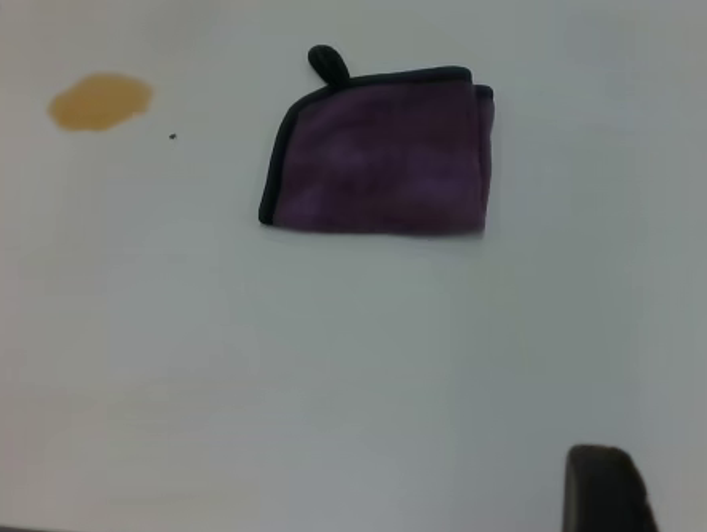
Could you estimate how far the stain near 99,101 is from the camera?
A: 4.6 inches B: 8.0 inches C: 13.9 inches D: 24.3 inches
D
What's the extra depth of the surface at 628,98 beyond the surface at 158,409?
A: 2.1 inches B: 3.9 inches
B
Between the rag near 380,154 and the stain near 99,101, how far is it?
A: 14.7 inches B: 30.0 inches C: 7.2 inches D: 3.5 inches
C
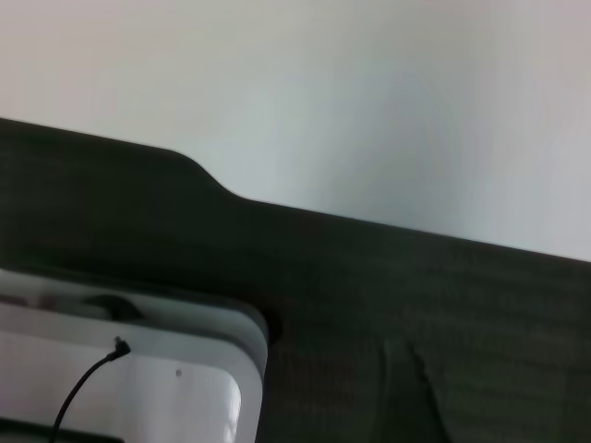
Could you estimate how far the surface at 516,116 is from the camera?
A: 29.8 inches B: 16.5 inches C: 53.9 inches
B
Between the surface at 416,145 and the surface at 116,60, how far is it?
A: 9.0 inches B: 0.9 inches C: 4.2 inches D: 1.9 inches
A
